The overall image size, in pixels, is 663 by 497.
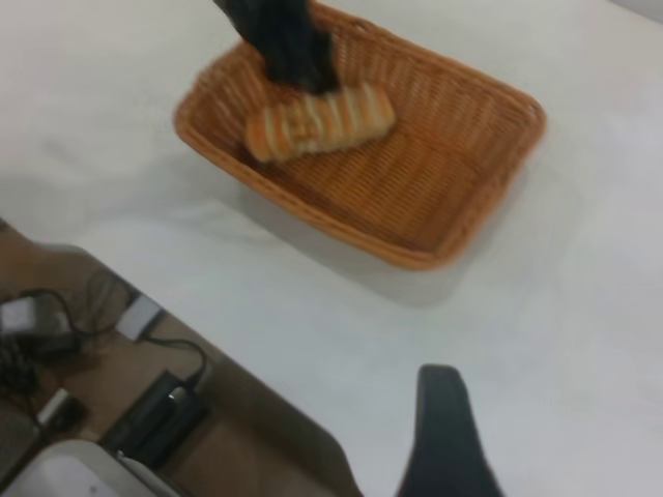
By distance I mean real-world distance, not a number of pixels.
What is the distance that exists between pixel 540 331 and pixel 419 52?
0.907 ft

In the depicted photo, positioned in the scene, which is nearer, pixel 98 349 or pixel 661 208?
pixel 661 208

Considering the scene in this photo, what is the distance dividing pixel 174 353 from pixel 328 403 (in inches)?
39.83

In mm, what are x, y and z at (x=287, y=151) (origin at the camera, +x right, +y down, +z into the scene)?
(-37, -98, 606)

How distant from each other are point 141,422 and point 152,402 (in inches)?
1.88

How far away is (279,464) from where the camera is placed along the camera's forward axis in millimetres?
1352

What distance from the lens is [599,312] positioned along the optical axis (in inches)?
21.98

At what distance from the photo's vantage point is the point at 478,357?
21.61 inches

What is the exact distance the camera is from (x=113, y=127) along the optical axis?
684mm

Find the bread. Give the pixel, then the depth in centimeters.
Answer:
(322, 118), 59.4 centimeters

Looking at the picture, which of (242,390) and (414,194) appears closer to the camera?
(414,194)

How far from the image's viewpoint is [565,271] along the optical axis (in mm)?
576

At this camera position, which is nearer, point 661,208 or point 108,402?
point 661,208

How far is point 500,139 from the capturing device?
57.7 centimetres

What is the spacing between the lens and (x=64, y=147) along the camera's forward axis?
0.677 meters

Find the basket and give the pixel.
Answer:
[466,207]

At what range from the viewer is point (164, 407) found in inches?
53.85

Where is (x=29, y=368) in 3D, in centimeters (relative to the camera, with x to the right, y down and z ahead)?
(-68.5, 26.6, 147.0)

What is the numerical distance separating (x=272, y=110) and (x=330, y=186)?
0.092 meters
